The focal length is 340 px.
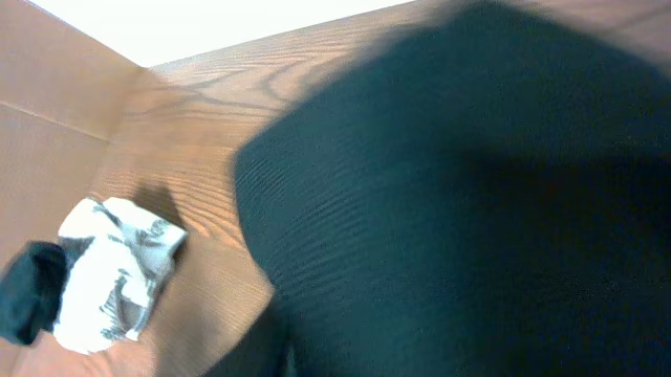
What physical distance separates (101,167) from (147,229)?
42.3 cm

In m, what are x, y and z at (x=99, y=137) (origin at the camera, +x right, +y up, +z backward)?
(-0.566, 0.120, -0.819)

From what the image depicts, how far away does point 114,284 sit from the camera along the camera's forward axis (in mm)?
451

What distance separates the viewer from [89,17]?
69.4 cm

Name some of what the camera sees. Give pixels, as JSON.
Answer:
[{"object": "black fabric", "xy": [472, 209]}]

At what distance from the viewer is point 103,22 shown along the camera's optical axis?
2.304 feet

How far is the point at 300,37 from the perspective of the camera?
52.8cm

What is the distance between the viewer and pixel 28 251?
44.6cm

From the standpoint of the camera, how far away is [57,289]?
1.479 feet

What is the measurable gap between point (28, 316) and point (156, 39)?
0.551 meters

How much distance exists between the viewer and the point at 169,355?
1.553 feet

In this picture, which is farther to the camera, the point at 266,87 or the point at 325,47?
the point at 266,87

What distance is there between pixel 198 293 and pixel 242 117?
275 mm

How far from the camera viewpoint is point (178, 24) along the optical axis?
2.067ft

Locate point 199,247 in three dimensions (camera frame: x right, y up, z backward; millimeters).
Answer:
(-198, -91, -508)

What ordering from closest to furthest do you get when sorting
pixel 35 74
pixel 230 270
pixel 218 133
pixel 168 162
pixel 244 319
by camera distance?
pixel 244 319 → pixel 230 270 → pixel 218 133 → pixel 168 162 → pixel 35 74

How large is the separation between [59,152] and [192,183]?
434mm

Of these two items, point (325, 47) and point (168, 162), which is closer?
point (325, 47)
